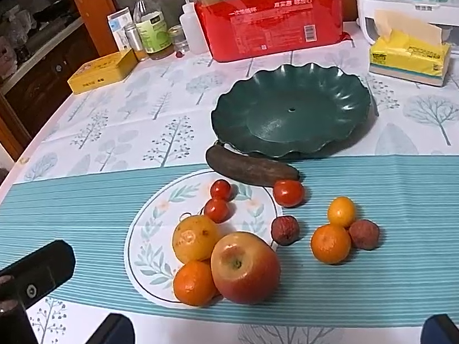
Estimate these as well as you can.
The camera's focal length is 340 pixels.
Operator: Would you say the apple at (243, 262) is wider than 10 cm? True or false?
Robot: False.
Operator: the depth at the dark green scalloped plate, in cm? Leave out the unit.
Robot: 51.8
